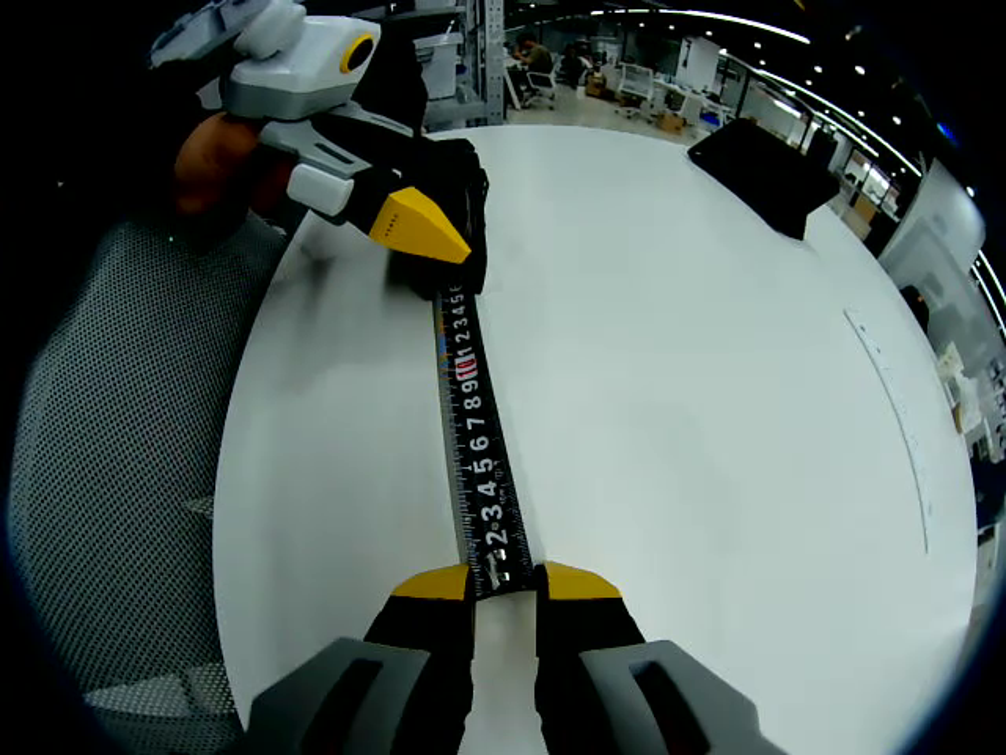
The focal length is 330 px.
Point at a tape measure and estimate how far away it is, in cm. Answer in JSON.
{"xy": [488, 510], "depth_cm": 11.6}
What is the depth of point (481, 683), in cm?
10.2
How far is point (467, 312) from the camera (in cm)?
17.9
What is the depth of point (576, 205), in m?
0.257
